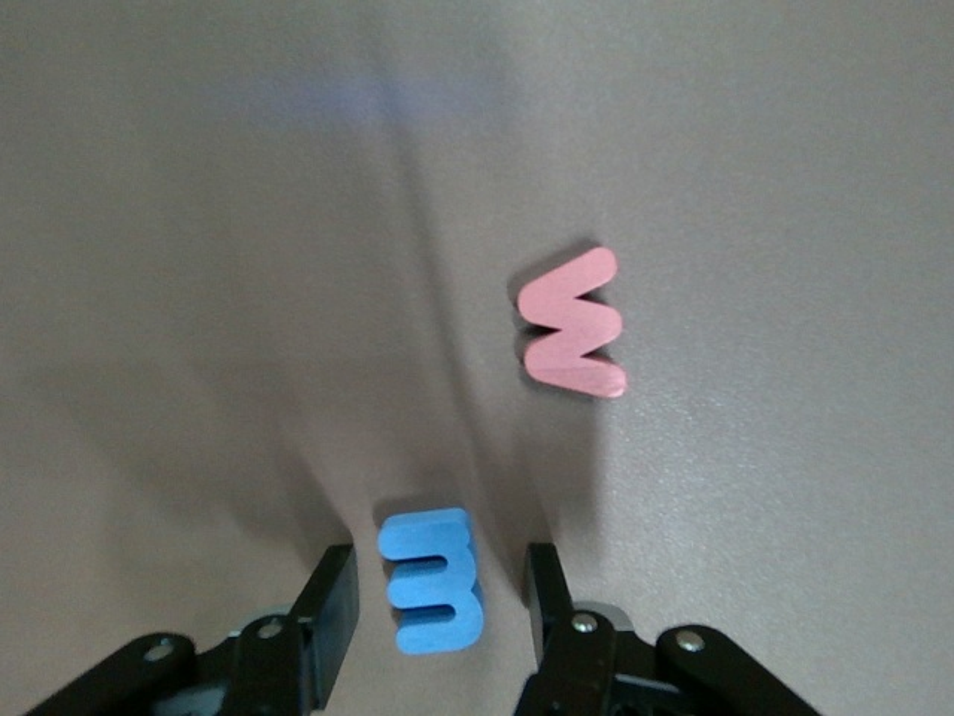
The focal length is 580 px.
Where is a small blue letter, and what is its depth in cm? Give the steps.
Location: (430, 586)
Edge pixels: (420, 511), (444, 651)
Apparent size = sqrt((444 - 420)^2 + (651 - 511)^2) = 142 px
Physical size ≈ 3.9 cm
Depth = focal length * physical size / apparent size = 580 * 3.9 / 142 = 15.9 cm
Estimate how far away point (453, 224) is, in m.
0.144
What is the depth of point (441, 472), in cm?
15.4
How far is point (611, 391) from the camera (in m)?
0.143
